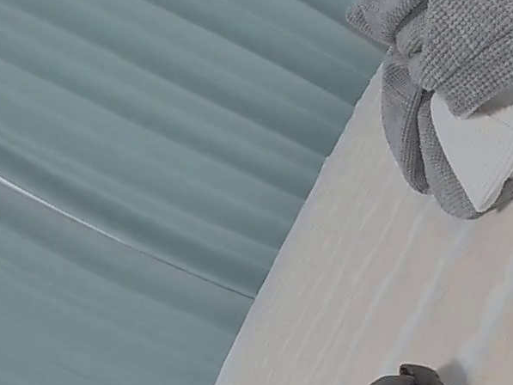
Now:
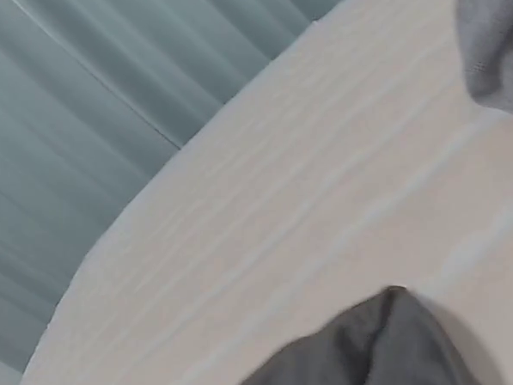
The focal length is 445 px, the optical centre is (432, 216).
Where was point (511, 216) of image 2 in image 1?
[444, 262]
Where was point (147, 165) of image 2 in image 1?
[229, 322]
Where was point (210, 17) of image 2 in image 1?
[240, 181]
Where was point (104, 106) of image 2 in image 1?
[177, 284]
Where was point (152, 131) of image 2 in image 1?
[224, 291]
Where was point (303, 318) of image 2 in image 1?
[357, 378]
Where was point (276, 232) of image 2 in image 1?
[331, 329]
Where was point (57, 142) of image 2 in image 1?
[145, 326]
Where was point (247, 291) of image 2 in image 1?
[322, 376]
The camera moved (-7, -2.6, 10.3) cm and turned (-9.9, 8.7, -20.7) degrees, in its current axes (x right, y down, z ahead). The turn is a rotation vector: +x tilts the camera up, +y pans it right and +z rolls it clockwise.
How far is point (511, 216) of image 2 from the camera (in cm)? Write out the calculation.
Same point in image 1: (444, 262)
Lens distortion: small
With the camera's turn undone = (444, 262) rotated by (9.9, -8.7, 20.7) degrees = (374, 176)
Disparity in x = 374 - 511 = -137 px
Pixels from centre = 374 - 432 = -58 px
Depth = (focal length · move right - pixels from centre · move ahead) / disparity = (445 · (-7) - (-58) · 10.3) / (-137) = (-3115 - (-597.4)) / (-137) = -2517.6 / (-137) = 18.4 cm
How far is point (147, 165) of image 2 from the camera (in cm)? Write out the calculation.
Same point in image 1: (229, 322)
Lens distortion: too large to triangulate
Depth ≈ 133.8 cm
